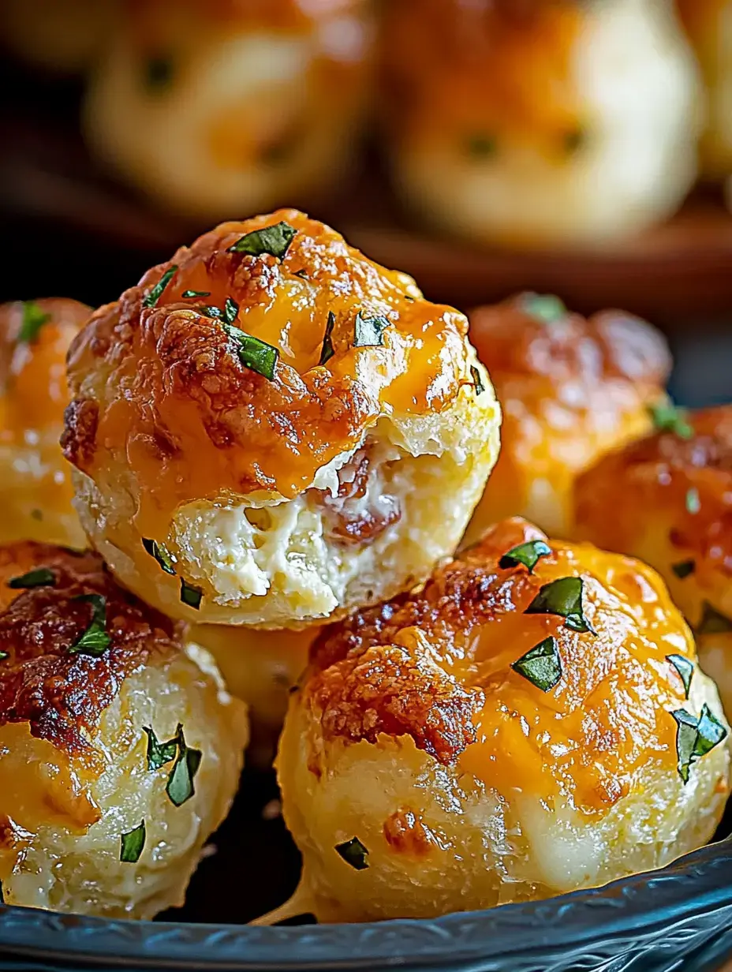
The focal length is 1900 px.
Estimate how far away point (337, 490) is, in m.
0.21
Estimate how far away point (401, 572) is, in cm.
22.7
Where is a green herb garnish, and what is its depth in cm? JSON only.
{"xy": [695, 737], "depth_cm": 22.0}
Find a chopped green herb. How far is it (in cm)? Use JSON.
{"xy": [183, 771], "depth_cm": 22.2}
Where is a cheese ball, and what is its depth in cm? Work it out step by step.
Location: (498, 737)
Edges: (285, 818), (693, 659)
Apparent size = sqrt((693 - 285)^2 + (818 - 659)^2) = 438 px
True size: about 5.0 cm
Depth = focal length * true size / apparent size = 1900 * 5.0 / 438 = 21.7 cm
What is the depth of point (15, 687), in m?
0.22
